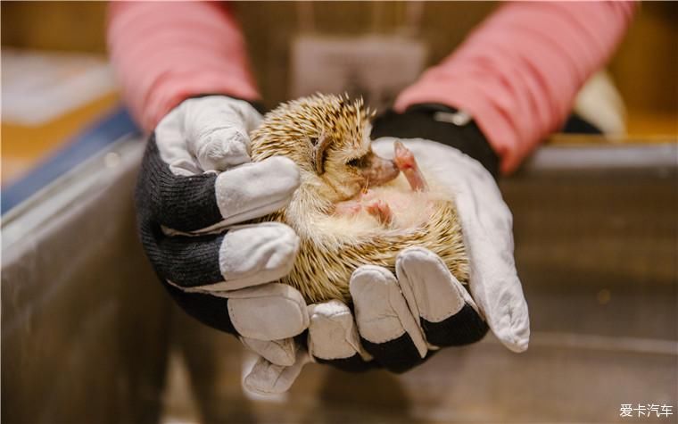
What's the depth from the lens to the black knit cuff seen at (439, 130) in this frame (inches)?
20.4

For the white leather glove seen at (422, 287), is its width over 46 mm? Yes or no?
Yes

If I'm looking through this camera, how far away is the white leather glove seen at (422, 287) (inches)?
16.0

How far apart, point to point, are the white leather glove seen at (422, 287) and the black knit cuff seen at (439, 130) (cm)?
13.6

